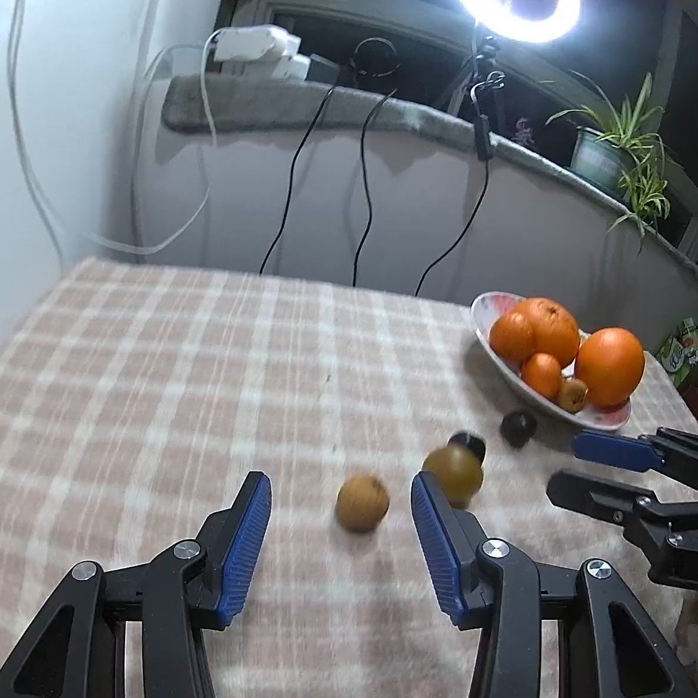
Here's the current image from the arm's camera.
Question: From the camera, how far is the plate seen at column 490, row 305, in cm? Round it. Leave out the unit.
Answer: 32

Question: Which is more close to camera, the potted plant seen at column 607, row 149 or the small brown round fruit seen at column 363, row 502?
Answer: small brown round fruit

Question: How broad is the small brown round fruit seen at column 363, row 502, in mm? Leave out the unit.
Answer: 24

